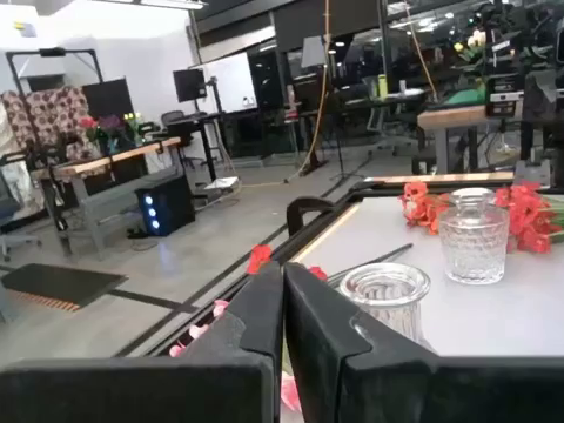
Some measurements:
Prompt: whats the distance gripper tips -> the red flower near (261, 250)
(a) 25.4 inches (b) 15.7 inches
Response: b

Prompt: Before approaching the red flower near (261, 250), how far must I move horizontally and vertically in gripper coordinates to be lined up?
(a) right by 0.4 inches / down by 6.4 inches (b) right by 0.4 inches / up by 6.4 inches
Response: a

